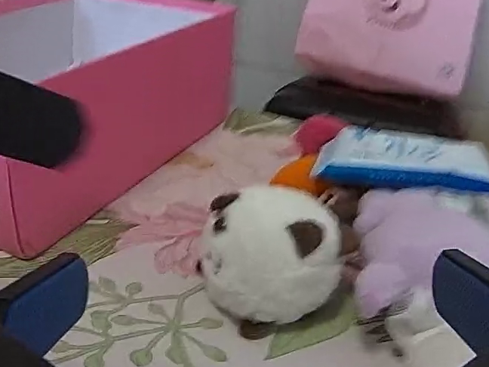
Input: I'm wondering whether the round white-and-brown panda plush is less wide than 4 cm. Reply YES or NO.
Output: NO
